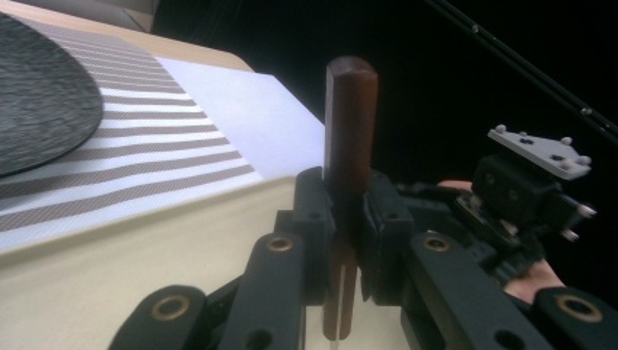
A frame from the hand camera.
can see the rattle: N
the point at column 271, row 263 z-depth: 6.6 cm
